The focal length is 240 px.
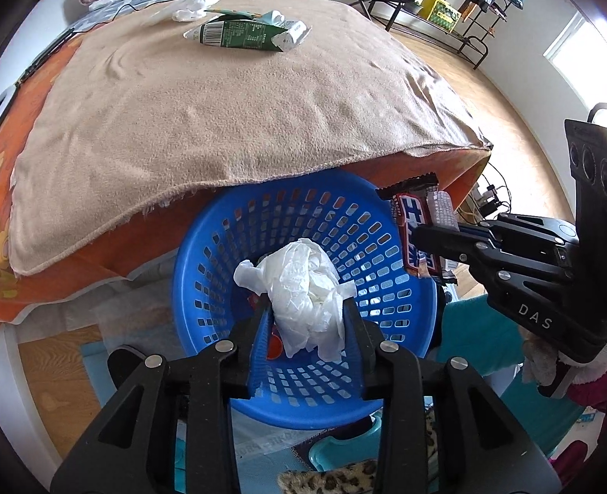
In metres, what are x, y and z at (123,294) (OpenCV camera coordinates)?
(-0.343, 0.093, 0.353)

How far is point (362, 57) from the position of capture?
247 millimetres

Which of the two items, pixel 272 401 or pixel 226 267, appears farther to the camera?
pixel 226 267

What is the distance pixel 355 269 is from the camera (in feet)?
1.156

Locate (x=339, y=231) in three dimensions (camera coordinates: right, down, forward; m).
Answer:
(0.050, -0.021, 0.323)

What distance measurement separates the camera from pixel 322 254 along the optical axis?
121mm

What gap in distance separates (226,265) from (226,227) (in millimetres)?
86

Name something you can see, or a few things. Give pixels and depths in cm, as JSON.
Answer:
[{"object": "crumpled tissue", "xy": [304, 295], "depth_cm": 10.3}, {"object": "blue basket", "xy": [382, 244], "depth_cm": 27.9}]

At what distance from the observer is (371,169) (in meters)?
0.240

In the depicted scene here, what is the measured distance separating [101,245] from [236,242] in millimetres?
169

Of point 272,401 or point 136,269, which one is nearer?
point 272,401

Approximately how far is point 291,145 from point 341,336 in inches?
5.38

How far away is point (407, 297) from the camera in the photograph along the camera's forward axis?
0.814 ft

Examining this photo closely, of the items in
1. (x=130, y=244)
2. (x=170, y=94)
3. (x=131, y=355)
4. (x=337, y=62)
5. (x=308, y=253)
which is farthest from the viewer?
(x=131, y=355)

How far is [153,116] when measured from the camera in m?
0.147

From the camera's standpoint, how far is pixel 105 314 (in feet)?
1.083

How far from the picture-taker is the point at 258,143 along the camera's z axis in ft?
0.521

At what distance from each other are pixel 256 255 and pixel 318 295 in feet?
0.987
